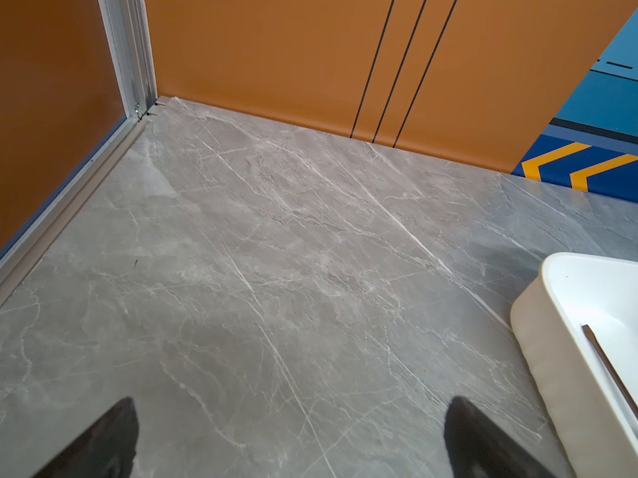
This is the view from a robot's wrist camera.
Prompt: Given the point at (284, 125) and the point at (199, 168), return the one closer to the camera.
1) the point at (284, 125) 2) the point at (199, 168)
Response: 2

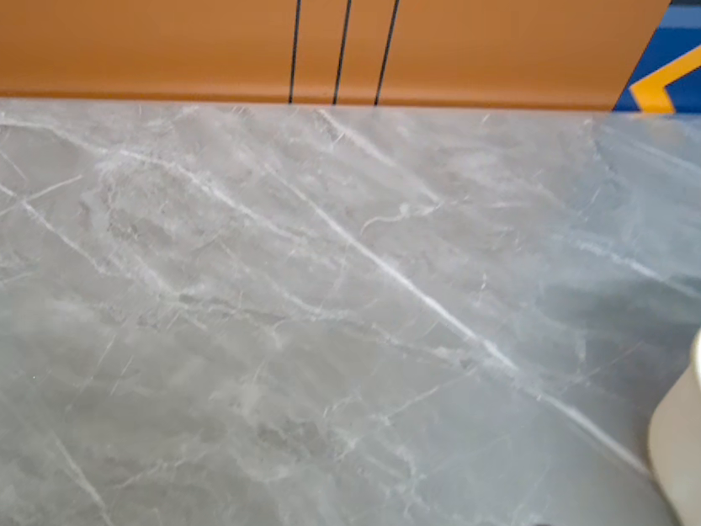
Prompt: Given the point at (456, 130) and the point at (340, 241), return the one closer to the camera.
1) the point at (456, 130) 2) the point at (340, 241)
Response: 2

